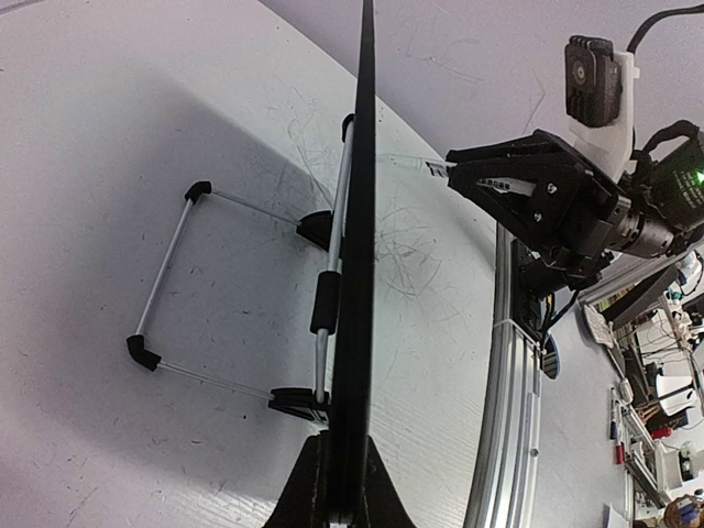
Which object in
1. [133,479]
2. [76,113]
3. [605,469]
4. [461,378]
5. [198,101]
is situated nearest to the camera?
[133,479]

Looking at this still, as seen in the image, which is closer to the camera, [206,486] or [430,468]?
[206,486]

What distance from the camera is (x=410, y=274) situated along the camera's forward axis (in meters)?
0.41

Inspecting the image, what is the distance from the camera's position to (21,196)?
19.6 centimetres

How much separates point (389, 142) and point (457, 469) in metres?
0.44

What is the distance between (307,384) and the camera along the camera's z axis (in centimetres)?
27.0

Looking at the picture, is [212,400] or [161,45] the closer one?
[212,400]

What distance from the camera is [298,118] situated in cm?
43.1

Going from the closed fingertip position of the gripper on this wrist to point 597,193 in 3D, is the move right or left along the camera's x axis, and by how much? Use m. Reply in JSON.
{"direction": "right", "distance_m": 0.156}

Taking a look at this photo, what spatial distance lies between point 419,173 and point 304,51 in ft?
0.89

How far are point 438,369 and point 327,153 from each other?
27.2 centimetres

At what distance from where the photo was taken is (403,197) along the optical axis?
48.2 centimetres

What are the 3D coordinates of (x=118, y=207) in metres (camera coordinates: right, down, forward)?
(-0.167, -0.037, 0.244)

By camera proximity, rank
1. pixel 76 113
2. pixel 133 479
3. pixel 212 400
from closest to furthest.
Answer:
1. pixel 133 479
2. pixel 212 400
3. pixel 76 113

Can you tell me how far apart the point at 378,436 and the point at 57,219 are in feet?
0.97

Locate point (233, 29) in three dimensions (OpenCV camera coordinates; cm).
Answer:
(-15.7, -32.8, 45.6)

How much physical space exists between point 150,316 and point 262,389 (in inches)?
3.64

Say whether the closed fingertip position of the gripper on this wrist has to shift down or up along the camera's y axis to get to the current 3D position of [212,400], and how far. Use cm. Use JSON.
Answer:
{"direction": "down", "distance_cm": 4.2}

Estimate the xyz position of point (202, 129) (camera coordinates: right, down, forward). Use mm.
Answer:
(-135, -124, 332)

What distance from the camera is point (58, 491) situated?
0.14 meters

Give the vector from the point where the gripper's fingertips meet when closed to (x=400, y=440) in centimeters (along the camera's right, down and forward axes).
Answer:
(5.0, 10.6, 20.0)

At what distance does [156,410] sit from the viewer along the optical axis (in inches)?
7.78

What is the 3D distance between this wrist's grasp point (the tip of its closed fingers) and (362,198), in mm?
66

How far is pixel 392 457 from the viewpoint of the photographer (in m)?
0.28

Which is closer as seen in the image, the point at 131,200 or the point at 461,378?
the point at 131,200

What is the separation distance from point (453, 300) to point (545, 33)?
0.45 m

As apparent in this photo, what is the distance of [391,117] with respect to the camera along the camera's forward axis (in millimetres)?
591
